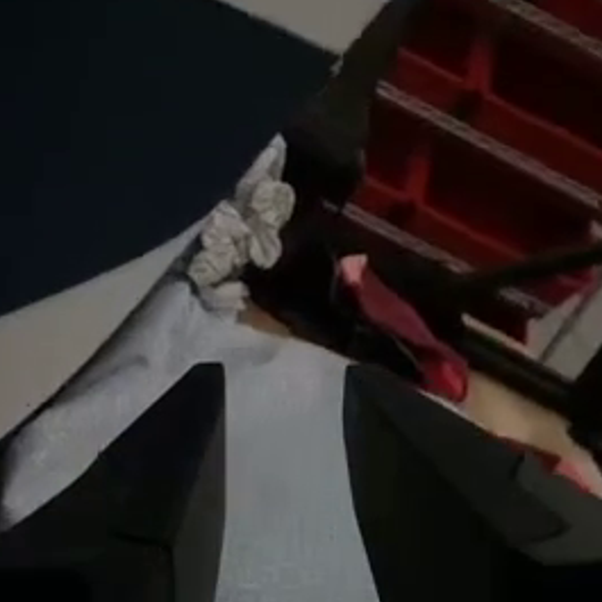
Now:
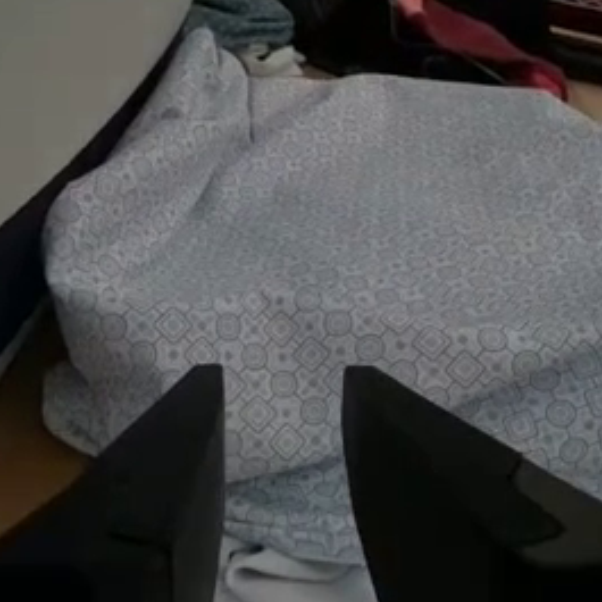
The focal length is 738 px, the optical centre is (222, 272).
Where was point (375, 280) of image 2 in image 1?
[280, 558]
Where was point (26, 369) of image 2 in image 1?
out of view
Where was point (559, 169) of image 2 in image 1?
hidden
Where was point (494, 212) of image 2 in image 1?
hidden
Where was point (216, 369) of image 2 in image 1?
on the gripper
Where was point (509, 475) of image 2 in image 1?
on the gripper
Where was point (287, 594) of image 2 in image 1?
out of view
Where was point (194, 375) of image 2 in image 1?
on the gripper
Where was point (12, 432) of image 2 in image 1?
out of view
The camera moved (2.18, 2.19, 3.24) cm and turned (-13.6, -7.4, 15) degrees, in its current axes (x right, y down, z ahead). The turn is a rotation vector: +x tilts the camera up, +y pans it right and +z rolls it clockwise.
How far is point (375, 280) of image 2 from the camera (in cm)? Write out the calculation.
Match in image 1: (280, 558)
Lens distortion: small
Corrected for the turn = (280, 558) rotated by (13.6, 7.4, -15) degrees = (419, 341)
Parallax in y = 341 - 280 = 61 px
Pixels from centre = 341 - 272 = 69 px
Depth = (focal length * move down - pixels from centre * move ahead) / parallax = (738 * 2.19 - 69 * 3.24) / 61 = (1616.22 - 223.56) / 61 = 1392.66 / 61 = 22.8 cm
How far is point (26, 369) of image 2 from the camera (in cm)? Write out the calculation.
Match in image 1: out of view, so can't triangulate
Estimated depth ~ 25.5 cm
